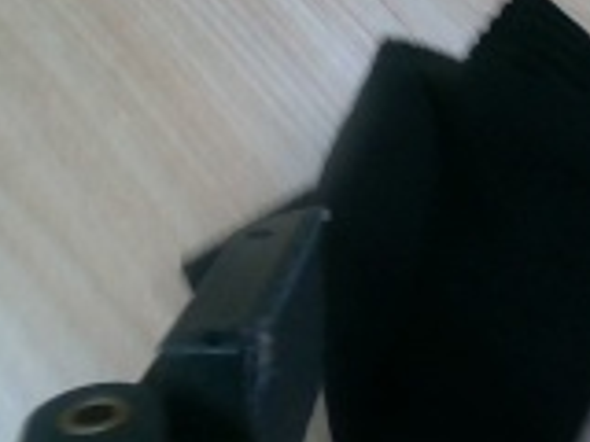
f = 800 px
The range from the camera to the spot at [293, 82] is 19.0 cm.
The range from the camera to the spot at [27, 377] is 16.8 cm.
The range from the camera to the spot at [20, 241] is 18.1 cm.
